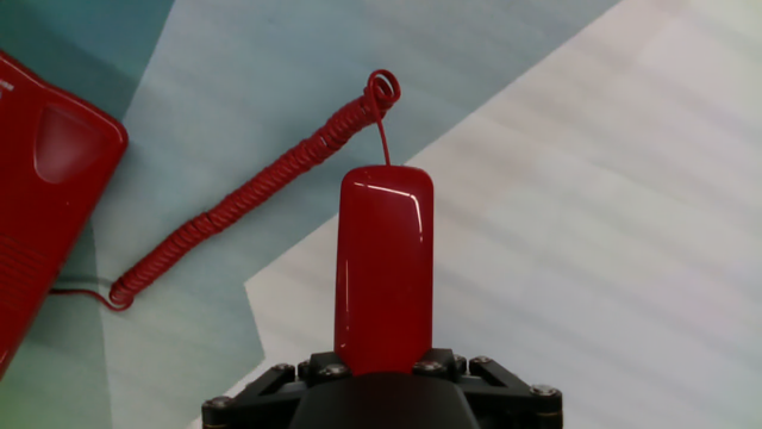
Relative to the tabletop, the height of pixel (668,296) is 0.0 cm.
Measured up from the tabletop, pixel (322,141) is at 1.5 cm.
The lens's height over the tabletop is 32.5 cm.
